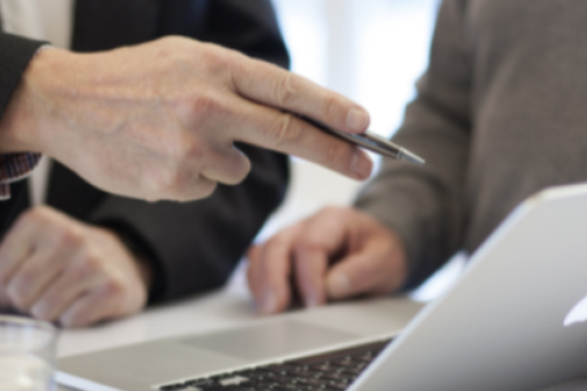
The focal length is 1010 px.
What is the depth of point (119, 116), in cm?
51.0
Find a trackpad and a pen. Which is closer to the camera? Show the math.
Trackpad: pixel (269, 340), depth ≈ 60.2 cm
Pen: pixel (371, 142), depth ≈ 49.8 cm
Depths: 49.8 < 60.2
Answer: pen
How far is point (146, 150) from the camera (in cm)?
51.4
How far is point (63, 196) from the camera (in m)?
0.790
